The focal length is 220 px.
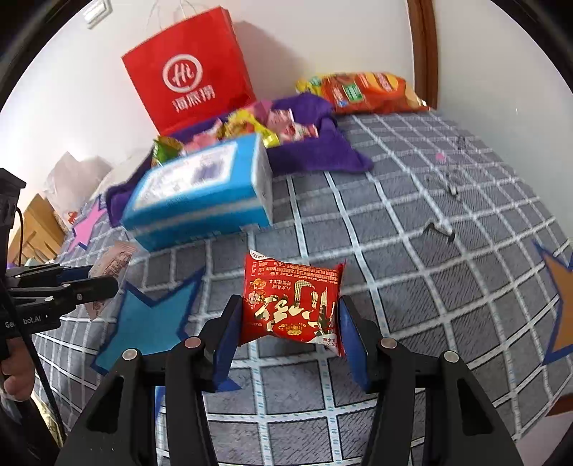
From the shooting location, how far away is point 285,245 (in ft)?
0.602

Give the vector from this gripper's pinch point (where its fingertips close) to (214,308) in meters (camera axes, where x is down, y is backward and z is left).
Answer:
(0.014, -0.029, 0.061)

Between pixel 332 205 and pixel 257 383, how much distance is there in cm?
16.1

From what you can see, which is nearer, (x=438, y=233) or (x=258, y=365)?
(x=258, y=365)

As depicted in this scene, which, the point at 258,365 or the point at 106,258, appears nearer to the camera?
the point at 258,365

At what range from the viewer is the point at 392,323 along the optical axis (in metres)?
0.124

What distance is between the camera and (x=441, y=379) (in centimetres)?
5.2

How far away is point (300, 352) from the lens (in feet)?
0.409

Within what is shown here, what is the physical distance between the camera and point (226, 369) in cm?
7.8

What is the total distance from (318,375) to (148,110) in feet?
1.774

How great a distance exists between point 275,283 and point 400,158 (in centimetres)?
21.8

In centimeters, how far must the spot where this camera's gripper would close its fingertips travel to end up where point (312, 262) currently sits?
4.9

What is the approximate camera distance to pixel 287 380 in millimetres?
116

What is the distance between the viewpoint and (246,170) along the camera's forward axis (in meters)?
0.167

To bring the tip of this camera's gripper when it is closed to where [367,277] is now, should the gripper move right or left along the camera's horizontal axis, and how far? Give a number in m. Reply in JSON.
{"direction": "right", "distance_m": 0.054}

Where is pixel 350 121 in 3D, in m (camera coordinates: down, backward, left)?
(-0.195, -0.306, -0.094)

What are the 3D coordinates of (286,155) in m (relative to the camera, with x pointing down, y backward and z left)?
(-0.098, -0.231, 0.006)

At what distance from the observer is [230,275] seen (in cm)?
17.6

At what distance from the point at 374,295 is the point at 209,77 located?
0.451 meters

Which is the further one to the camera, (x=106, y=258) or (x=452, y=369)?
(x=106, y=258)

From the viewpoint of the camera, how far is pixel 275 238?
190mm

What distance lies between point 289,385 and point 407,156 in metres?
0.263

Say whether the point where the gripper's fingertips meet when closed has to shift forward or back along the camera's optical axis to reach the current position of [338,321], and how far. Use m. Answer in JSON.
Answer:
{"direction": "back", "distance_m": 0.023}

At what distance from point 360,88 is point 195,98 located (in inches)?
12.54

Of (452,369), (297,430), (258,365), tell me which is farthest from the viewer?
(258,365)

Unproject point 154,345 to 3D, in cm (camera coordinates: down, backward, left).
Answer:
(8.4, -14.2, 11.2)

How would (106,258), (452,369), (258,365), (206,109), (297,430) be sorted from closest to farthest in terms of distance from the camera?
(452,369)
(297,430)
(258,365)
(106,258)
(206,109)
